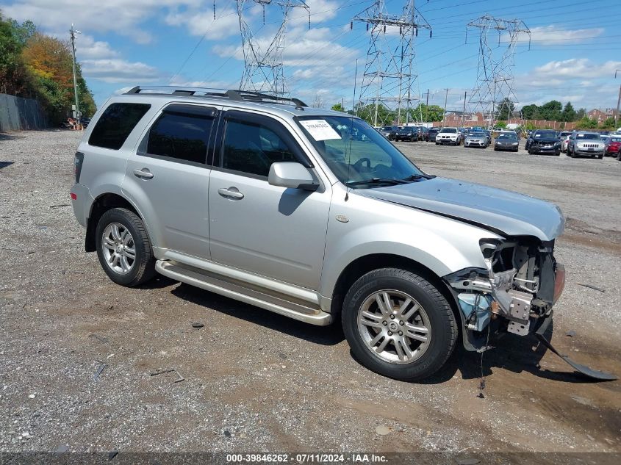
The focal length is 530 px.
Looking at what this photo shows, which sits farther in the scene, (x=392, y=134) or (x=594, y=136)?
(x=392, y=134)

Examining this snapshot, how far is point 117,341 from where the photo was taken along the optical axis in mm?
4461

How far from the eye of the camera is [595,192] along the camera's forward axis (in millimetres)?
15273

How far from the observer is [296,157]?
442 cm

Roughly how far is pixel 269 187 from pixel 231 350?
1385 mm

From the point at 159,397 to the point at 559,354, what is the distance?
294cm

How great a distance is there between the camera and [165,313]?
5.11 meters

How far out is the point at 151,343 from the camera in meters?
4.46

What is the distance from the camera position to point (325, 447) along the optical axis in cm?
319

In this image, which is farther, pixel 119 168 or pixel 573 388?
pixel 119 168

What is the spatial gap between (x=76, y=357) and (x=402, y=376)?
2515 millimetres

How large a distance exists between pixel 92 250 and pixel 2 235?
2.65 meters

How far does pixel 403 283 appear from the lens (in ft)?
12.5

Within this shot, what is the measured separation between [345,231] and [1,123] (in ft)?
149

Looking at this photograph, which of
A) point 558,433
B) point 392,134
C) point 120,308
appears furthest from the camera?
point 392,134

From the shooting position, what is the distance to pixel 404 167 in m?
5.25

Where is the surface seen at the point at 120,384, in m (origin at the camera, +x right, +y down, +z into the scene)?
(-1.35, 1.08, 3.79)

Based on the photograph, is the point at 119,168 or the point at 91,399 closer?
the point at 91,399

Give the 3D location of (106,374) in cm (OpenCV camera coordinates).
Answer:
(-150, 104, 392)

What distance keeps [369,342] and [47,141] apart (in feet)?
106

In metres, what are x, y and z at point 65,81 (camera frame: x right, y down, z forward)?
(-34.12, -21.11, 74.31)

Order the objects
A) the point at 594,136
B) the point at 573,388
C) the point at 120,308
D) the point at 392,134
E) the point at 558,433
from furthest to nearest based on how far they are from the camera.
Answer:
the point at 392,134, the point at 594,136, the point at 120,308, the point at 573,388, the point at 558,433

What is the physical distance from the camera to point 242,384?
3867mm
